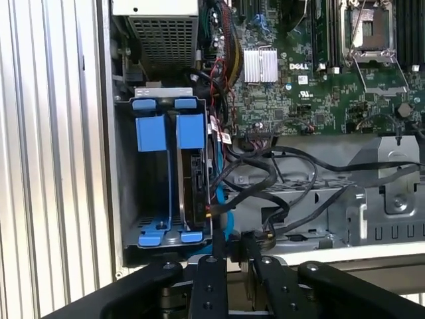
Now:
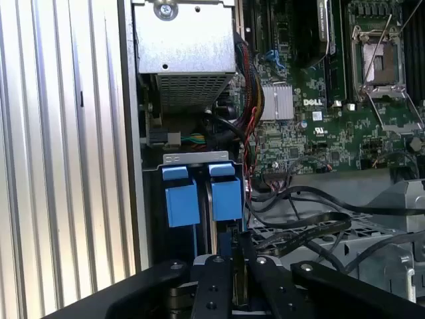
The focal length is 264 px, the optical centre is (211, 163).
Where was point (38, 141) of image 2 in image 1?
[44, 98]
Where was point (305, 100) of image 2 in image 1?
[291, 64]
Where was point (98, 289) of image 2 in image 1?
[95, 233]
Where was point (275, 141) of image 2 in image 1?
[260, 102]
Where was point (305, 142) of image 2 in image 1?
[290, 105]
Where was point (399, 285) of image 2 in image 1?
[355, 222]
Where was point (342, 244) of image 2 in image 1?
[312, 192]
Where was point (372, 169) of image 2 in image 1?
[357, 133]
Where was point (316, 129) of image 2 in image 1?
[301, 92]
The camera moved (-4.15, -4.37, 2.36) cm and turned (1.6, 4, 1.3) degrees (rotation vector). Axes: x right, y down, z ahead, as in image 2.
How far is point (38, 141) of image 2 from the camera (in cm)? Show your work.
In image 1: (44, 98)
Lens distortion: small
With the camera's turn undone = (44, 98) rotated by (-1.6, -4, -1.3) degrees = (17, 107)
Disparity in y = 107 − 141 = -34 px
Pixels from centre = 107 − 163 = -56 px
Depth = (focal length × move down − pixels from centre × move ahead) / disparity = (264 × (-4.37) − (-56) × 2.36) / (-34) = (-1153.68 − (-132.16)) / (-34) = -1021.52 / (-34) = 30.0 cm
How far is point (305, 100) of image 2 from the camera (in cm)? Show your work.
In image 1: (291, 64)
Lens distortion: small
With the camera's turn undone = (291, 64) rotated by (-1.6, -4, -1.3) degrees = (268, 72)
Disparity in x = 268 − 305 = -37 px
Pixels from centre = 268 − 211 = 57 px
Depth = (focal length × move right − pixels from centre × move ahead) / disparity = (264 × (-4.15) − 57 × 2.36) / (-37) = (-1095.6 − 134.52) / (-37) = -1230.12 / (-37) = 33.2 cm
